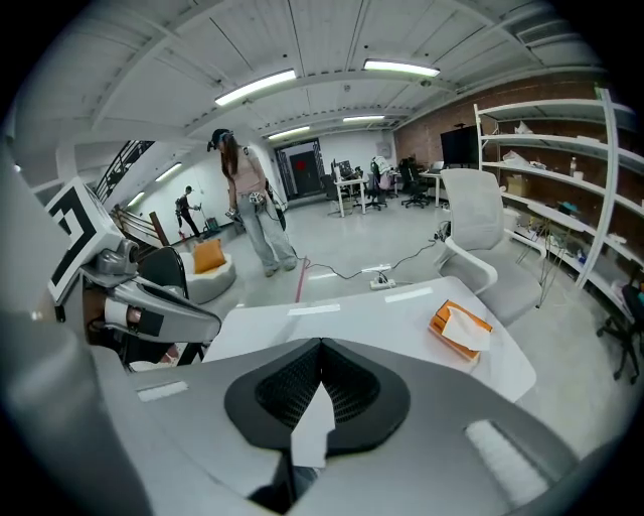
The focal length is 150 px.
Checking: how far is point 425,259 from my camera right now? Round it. From where the picture was taken, point 425,259 is about 1.4 m away.
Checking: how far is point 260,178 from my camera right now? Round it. From where the picture was taken, point 260,178 is about 1.3 m away.
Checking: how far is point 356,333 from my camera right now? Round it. From where the picture was taken, point 356,333 is about 0.4 m away.
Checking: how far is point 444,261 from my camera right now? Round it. From where the picture was taken, point 444,261 is about 0.7 m away.
